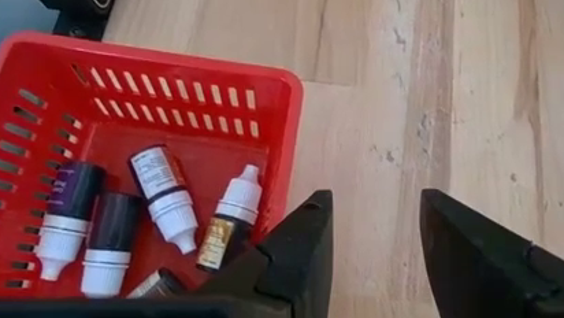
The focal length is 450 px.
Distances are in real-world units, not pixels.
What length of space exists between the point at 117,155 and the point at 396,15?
159 mm

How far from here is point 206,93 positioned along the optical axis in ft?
0.60

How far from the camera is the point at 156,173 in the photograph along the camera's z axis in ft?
0.65

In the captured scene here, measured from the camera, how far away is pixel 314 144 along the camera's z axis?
0.711ft

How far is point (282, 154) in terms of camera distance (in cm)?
15.8

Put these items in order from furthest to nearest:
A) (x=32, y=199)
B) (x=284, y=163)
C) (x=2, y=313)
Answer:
1. (x=32, y=199)
2. (x=284, y=163)
3. (x=2, y=313)

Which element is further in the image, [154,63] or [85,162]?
[85,162]

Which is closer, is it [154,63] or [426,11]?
[154,63]

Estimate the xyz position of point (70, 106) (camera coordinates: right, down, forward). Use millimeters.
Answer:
(-92, -24, 204)

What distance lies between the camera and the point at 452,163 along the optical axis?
0.21m

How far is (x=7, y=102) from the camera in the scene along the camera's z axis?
0.17 metres

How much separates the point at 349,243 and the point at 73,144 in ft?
0.44

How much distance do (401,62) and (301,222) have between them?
0.17 metres

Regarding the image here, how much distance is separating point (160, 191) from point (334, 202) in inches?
3.04

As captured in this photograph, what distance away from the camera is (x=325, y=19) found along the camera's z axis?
0.768ft

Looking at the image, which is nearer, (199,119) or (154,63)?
(154,63)

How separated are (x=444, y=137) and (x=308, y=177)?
7.1 centimetres

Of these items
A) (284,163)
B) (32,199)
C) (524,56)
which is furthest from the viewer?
(524,56)

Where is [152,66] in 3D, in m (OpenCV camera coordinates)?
(-0.048, -0.035, 0.173)

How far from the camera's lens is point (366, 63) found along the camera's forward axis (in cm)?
22.7

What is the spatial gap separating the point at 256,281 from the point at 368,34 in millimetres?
193

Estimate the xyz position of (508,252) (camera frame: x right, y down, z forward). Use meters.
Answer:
(0.036, 0.015, 0.068)

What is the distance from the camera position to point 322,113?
0.22 metres
